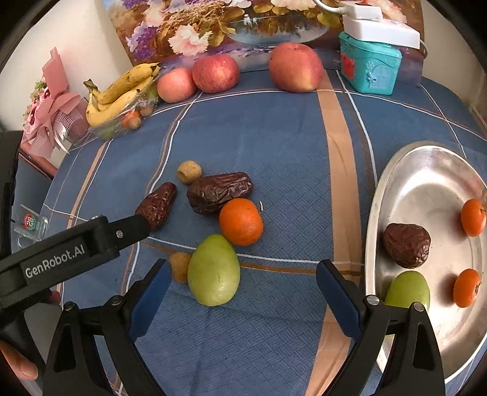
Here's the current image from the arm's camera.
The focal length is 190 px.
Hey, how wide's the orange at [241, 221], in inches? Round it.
roughly 1 inch
